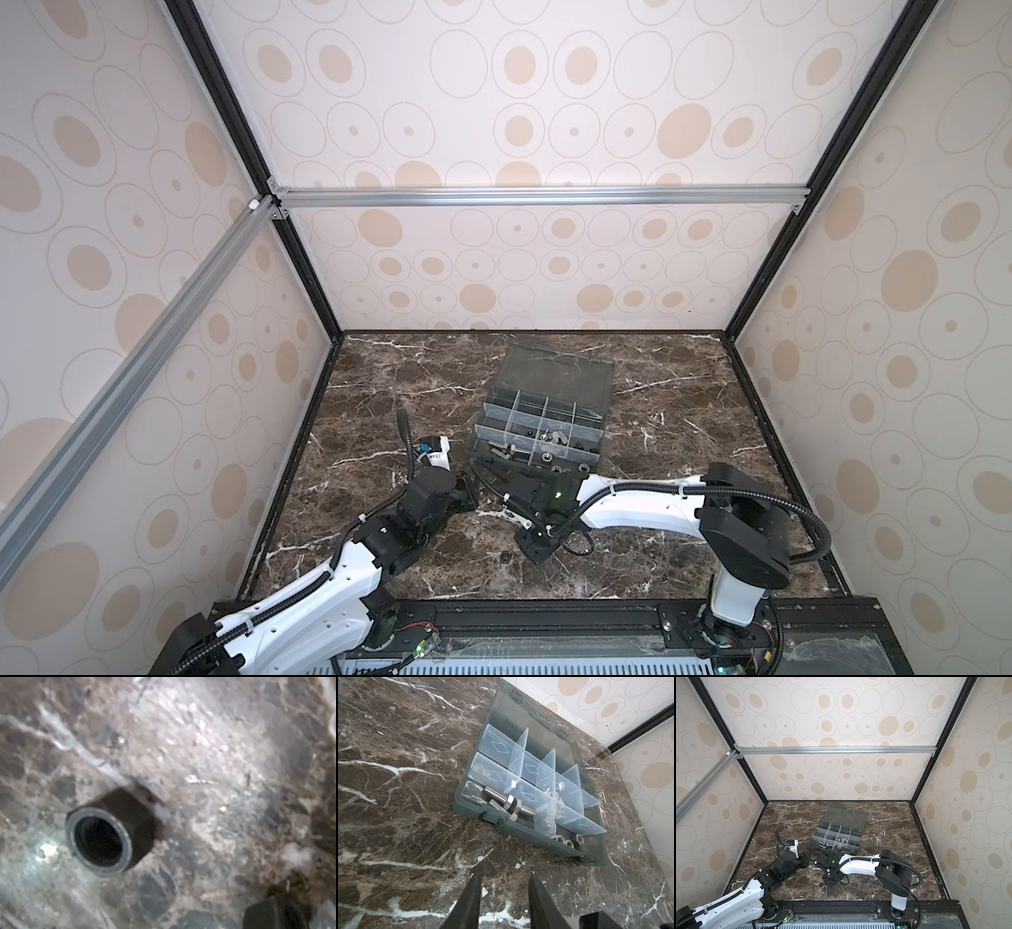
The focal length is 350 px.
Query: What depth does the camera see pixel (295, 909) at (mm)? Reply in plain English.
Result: The depth is 98 mm.
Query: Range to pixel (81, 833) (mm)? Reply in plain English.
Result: 115 mm or so.
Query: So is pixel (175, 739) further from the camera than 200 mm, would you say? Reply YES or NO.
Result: NO
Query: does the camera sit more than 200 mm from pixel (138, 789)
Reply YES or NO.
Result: NO
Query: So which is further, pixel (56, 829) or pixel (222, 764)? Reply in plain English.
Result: pixel (56, 829)
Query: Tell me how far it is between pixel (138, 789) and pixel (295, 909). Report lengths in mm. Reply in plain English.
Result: My estimate is 58 mm.
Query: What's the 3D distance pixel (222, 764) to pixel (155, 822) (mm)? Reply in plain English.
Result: Just about 28 mm.
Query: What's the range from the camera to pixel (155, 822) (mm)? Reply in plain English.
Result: Around 114 mm.
